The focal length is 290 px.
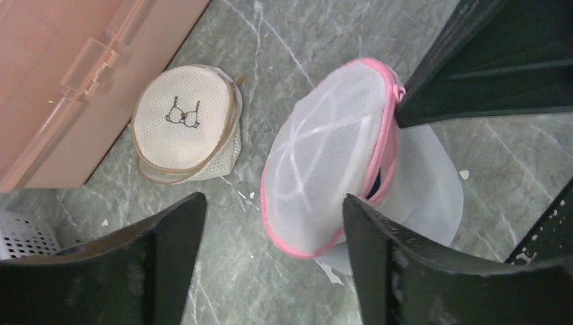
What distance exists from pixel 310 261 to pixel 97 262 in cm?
29.6

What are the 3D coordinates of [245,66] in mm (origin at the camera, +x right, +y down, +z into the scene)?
(-58, -142, 422)

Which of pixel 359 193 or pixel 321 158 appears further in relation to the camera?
pixel 321 158

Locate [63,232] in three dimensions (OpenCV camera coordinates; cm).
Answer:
(-37.2, 11.4, 48.4)

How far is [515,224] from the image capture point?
0.277 metres

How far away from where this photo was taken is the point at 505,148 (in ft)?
0.958

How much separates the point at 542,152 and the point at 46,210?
0.717 metres

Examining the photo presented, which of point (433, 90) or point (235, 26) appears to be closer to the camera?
point (433, 90)

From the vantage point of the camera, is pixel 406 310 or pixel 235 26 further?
pixel 235 26

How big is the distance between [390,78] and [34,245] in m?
0.528

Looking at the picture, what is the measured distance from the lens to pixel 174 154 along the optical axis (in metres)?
0.405

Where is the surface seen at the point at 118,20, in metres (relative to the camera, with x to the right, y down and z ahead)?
(-0.210, -0.180, 0.362)

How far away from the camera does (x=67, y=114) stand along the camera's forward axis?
0.375 m

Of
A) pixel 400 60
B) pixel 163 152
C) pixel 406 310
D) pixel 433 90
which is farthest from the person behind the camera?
pixel 163 152

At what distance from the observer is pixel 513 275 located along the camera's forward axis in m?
0.042

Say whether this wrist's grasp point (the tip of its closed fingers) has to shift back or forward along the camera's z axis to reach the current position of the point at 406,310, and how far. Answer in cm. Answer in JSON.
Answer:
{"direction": "back", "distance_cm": 7.7}

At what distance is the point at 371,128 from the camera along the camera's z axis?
0.547 ft

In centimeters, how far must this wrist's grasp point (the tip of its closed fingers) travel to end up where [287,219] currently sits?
5.4

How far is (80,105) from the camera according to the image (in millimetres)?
379

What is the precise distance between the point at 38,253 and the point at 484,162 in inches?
23.27

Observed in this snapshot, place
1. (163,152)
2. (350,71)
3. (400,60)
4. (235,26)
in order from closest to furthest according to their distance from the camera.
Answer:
1. (350,71)
2. (400,60)
3. (163,152)
4. (235,26)

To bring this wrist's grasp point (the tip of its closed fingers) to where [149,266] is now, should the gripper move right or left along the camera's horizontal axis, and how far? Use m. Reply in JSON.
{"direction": "left", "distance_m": 0.035}

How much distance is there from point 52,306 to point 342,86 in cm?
18.0

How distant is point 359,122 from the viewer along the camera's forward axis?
6.81 inches

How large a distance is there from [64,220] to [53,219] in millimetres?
28

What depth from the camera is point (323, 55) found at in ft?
1.255

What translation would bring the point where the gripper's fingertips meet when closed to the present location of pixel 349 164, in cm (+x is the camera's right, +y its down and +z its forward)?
(4.3, -1.7, 2.0)
